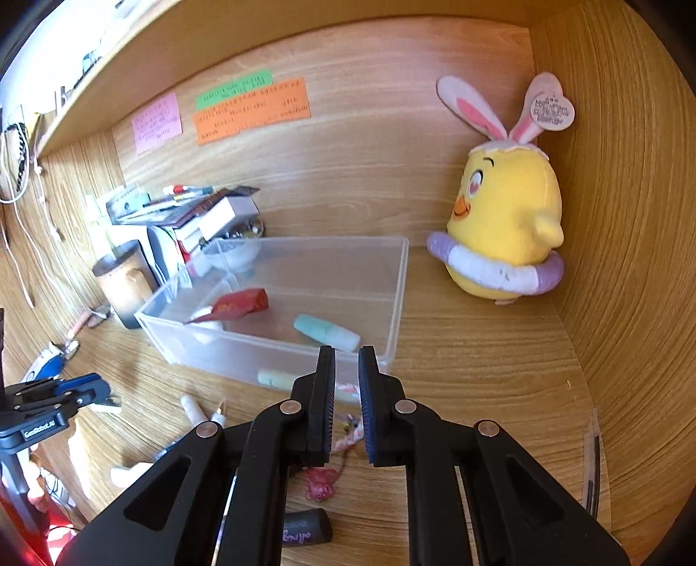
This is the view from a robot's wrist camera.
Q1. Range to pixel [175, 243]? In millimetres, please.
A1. approximately 363 mm

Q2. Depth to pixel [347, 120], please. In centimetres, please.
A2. approximately 31.4 cm

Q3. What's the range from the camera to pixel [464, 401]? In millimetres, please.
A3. approximately 193 mm

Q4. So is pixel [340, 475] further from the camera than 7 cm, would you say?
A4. yes

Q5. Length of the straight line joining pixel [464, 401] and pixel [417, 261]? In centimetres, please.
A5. approximately 22.5 cm

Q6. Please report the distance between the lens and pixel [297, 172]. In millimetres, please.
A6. approximately 374 mm

